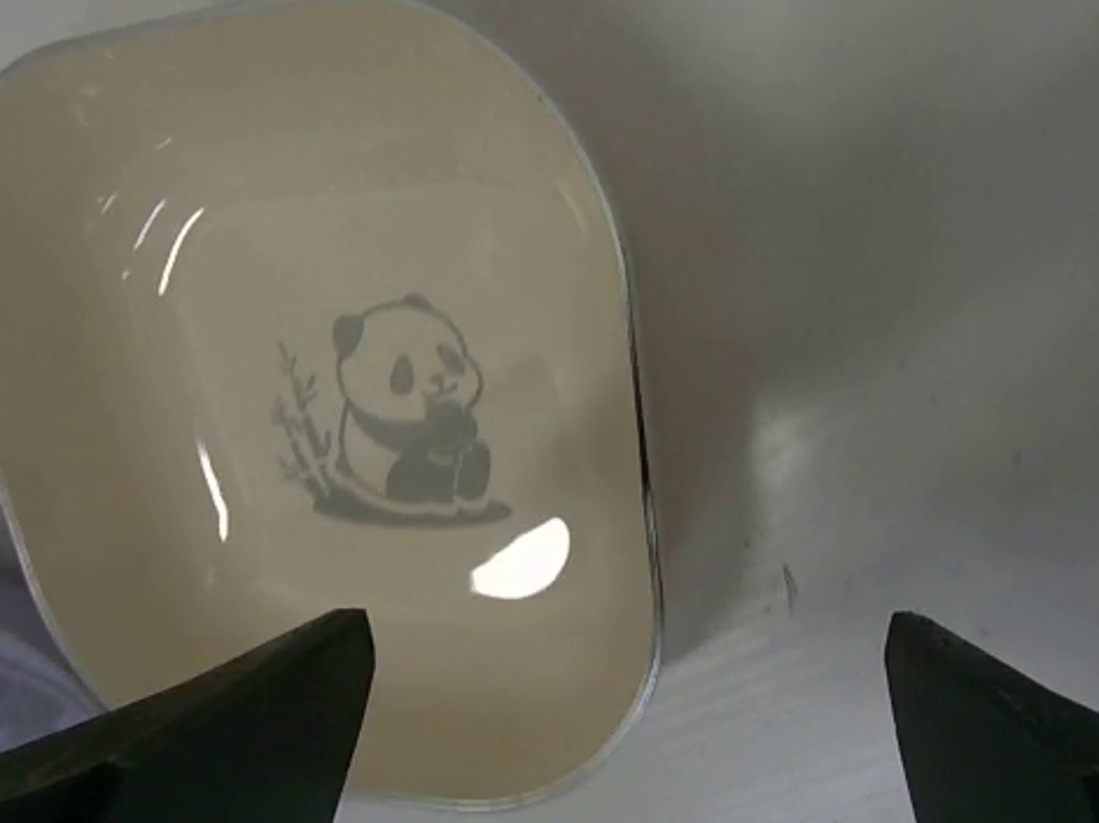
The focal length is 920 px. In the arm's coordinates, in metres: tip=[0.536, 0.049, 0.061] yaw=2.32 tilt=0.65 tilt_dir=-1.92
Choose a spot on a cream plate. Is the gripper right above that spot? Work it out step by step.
Cream plate: pixel (283, 262)
Going straight down, the gripper lands at: (698, 557)
Offset right in the picture ~ -0.091 m
Offset up in the picture ~ 0.057 m
Picture right, in the arm's axes = (cos(yaw), sin(yaw)) = (cos(2.32), sin(2.32)) = (-0.681, 0.732)
Picture up, in the arm's axes = (-sin(yaw), cos(yaw)) = (-0.732, -0.681)
Move = offset right * picture right + offset up * picture up = -0.091 * (-0.681, 0.732) + 0.057 * (-0.732, -0.681) = (0.020, -0.105) m
New position = tip + move = (0.536, 0.049) + (0.020, -0.105) = (0.556, -0.056) m
Length of the move = sqrt(0.020**2 + (-0.105)**2) = 0.107 m
Lined up (within 0.02 m)? 0.107 >= 0.02, so no
